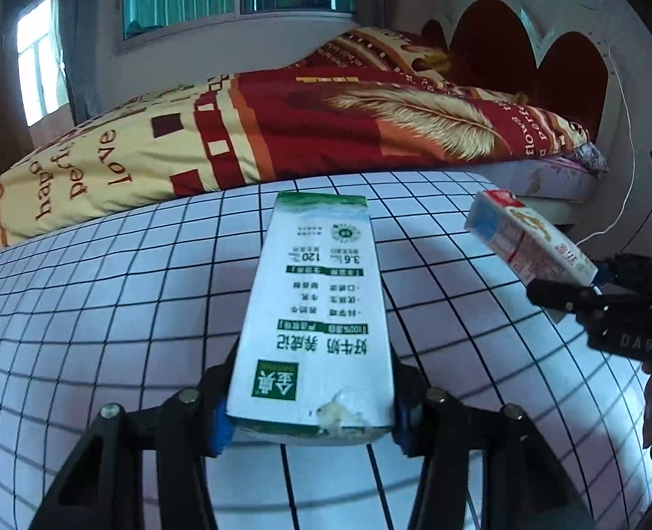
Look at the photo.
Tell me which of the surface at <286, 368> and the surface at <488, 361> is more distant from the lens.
surface at <488, 361>
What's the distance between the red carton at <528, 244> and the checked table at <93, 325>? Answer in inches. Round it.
13
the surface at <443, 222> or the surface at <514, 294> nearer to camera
surface at <514, 294>
